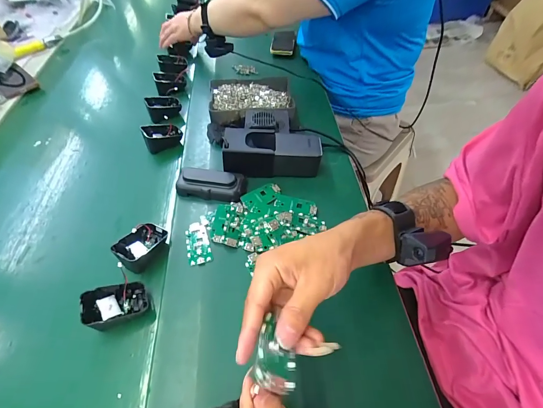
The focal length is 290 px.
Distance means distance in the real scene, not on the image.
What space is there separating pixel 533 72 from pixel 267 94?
2.141 m

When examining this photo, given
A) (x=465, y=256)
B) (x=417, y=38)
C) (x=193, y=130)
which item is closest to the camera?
(x=465, y=256)

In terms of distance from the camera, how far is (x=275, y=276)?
0.818 feet

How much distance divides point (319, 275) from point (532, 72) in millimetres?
2400

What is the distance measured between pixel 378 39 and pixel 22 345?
807mm

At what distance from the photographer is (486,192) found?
1.083ft

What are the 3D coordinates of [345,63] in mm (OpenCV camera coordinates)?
(161, -306, 665)

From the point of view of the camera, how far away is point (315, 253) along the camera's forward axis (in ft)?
0.857

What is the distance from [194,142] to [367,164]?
0.503 metres

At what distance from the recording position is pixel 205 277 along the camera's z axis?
37.2 cm

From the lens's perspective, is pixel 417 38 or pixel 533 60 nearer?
pixel 417 38

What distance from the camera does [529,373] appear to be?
0.325 metres

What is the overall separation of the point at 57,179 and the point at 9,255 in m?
0.149

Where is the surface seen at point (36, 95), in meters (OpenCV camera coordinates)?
(-0.574, -0.263, 0.709)

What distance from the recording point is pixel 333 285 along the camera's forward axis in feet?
0.818

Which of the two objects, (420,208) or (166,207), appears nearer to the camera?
(420,208)

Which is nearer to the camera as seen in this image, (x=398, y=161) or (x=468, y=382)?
(x=468, y=382)

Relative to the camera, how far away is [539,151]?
260 millimetres

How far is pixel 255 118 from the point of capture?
50.2cm

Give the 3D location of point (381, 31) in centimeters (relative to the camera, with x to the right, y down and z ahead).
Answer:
(22.4, -35.0, 62.3)

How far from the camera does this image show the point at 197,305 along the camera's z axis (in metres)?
0.346

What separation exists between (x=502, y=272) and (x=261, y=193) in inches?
13.69

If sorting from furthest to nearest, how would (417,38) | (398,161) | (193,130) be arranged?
(398,161) > (417,38) > (193,130)
